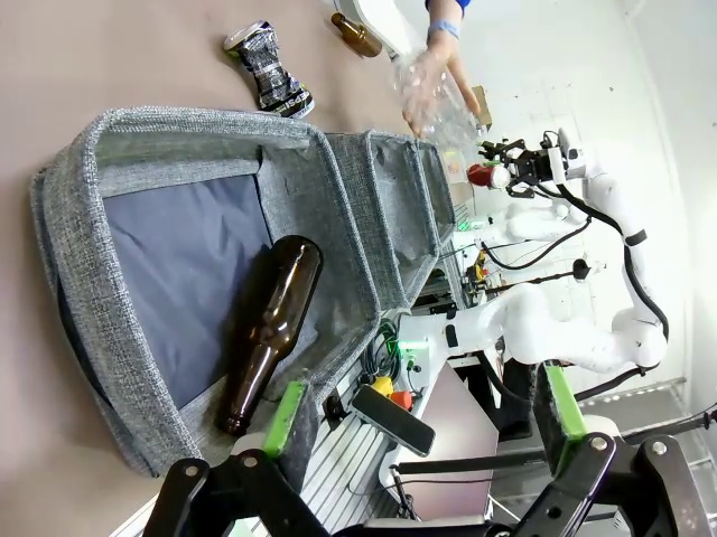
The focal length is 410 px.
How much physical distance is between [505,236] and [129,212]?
7.866ft

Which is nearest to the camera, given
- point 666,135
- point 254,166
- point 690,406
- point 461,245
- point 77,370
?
point 77,370

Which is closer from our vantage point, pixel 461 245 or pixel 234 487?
pixel 234 487

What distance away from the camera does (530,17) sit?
309.5 centimetres

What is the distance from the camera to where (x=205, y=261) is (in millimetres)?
326

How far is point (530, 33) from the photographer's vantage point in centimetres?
316.2

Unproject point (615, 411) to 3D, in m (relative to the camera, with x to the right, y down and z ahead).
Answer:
(2.930, 1.557, 3.809)

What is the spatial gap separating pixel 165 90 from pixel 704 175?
377.3cm

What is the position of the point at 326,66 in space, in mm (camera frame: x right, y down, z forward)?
(-57, -368, 653)

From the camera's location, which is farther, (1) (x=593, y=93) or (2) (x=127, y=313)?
(1) (x=593, y=93)

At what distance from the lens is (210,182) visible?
34.2cm

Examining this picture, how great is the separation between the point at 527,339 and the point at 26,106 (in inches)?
38.10

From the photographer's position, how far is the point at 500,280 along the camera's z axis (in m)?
2.93

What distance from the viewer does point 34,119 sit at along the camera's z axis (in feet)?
0.64

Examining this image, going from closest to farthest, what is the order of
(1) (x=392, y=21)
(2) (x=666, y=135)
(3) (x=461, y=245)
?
(1) (x=392, y=21) < (3) (x=461, y=245) < (2) (x=666, y=135)

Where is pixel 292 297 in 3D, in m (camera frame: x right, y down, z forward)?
(-0.058, 0.020, 0.358)

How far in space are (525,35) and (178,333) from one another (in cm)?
411.5

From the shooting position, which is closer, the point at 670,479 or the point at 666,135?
the point at 670,479

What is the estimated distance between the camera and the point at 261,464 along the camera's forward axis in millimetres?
93

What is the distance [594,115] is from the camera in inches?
125.12

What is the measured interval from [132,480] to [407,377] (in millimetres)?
849

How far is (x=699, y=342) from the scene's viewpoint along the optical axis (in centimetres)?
303.6

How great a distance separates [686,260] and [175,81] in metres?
4.41
